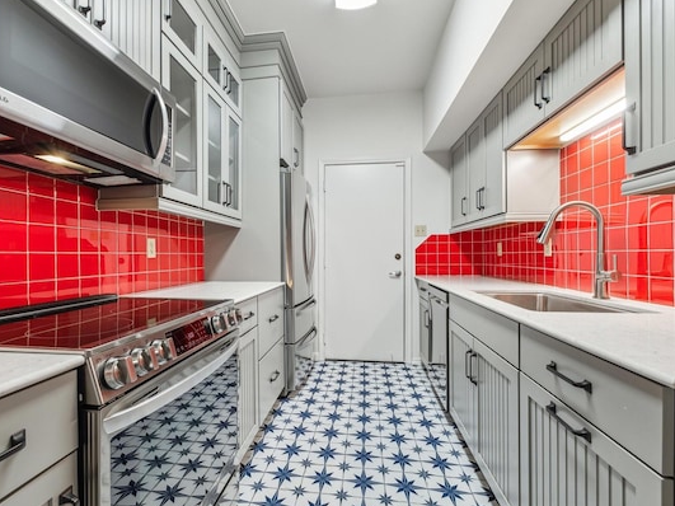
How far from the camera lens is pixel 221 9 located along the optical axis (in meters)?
2.16

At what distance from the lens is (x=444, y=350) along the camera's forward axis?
2.38 meters

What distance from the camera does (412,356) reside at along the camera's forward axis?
11.4ft

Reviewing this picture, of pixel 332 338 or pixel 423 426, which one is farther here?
pixel 332 338

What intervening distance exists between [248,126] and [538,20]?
5.91ft

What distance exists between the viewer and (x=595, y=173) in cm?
185

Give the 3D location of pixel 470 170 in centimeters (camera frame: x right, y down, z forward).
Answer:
(99, -61, 279)

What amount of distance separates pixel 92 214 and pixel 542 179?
7.75ft

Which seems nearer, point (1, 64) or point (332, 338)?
point (1, 64)

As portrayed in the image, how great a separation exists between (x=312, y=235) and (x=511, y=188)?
4.86 ft

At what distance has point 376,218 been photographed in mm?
3513

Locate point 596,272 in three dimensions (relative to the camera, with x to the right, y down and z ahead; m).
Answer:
(1.13, 0.09, 1.67)

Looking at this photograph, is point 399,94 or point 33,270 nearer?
point 33,270

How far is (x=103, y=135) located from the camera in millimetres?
1067

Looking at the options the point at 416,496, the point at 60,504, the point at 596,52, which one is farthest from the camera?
the point at 416,496

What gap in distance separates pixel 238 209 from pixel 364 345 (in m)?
1.84

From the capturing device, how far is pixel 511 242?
9.20ft

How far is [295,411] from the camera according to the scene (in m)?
2.37

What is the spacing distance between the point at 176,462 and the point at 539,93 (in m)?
2.01

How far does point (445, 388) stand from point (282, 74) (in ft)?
8.13

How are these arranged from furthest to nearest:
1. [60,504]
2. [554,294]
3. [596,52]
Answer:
[554,294] → [596,52] → [60,504]

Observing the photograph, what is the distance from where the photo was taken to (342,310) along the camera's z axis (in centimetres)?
353

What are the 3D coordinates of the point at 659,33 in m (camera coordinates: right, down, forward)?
(0.85, -0.58, 1.02)
